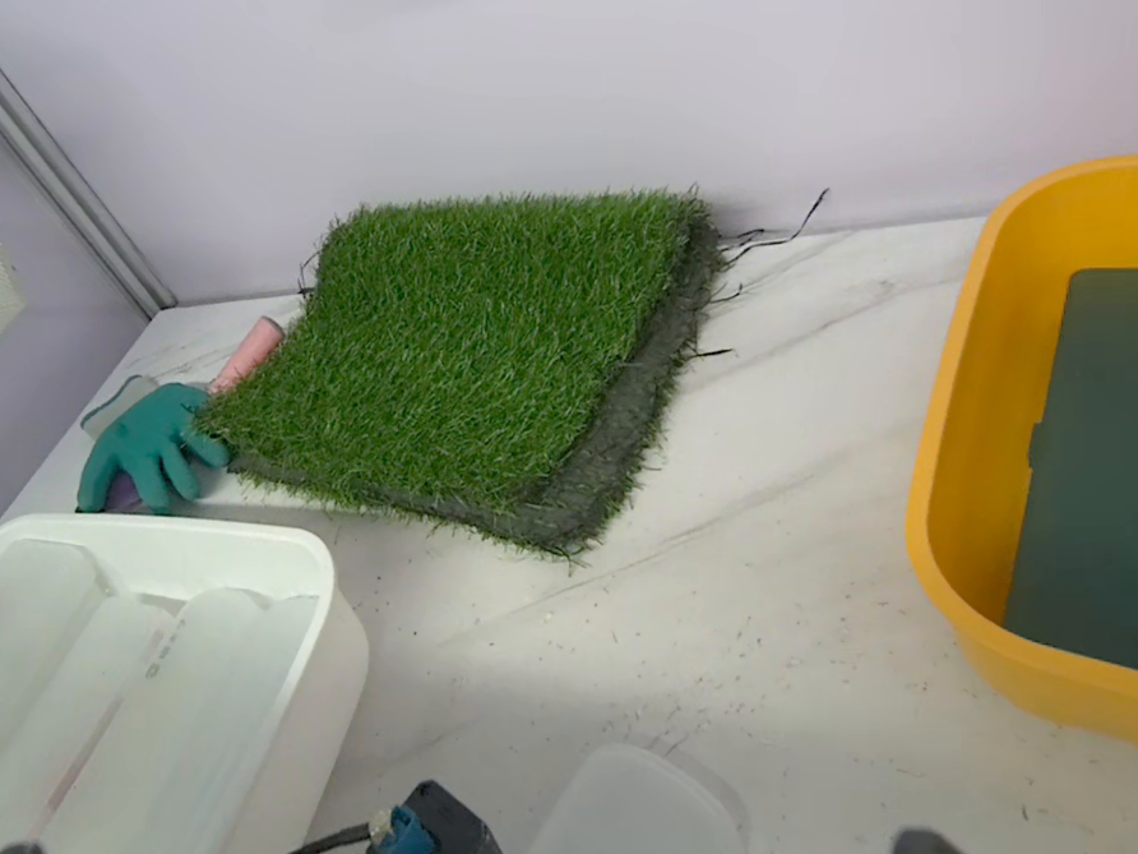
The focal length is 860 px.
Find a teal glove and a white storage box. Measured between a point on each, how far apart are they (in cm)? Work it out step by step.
Teal glove: pixel (144, 441), depth ~ 70.9 cm
White storage box: pixel (110, 702), depth ~ 51.0 cm
Gap across the image ~ 14.5 cm
Depth gap = 70.9 - 51.0 = 19.9 cm
Distance = sqrt(gap across the image**2 + depth gap**2) = sqrt(14.5**2 + 19.9**2) = 24.6 cm
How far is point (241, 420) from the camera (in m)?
0.659
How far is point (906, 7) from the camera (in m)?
0.466
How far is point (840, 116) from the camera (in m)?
0.523
